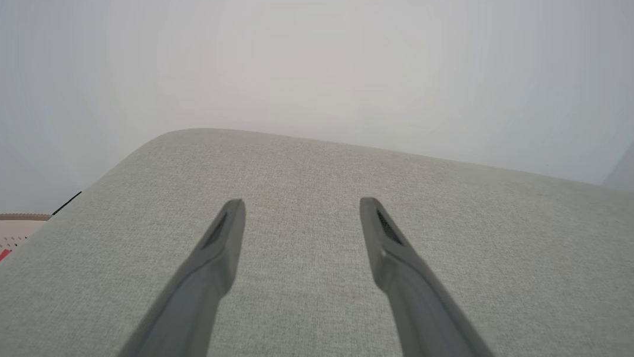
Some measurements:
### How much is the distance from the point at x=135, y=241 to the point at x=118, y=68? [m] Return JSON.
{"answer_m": 0.503}

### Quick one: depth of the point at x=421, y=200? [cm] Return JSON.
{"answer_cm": 34.8}

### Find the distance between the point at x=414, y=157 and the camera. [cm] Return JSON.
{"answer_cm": 44.4}

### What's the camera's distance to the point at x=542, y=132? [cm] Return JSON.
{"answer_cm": 64.6}

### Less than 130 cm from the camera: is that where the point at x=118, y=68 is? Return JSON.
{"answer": true}

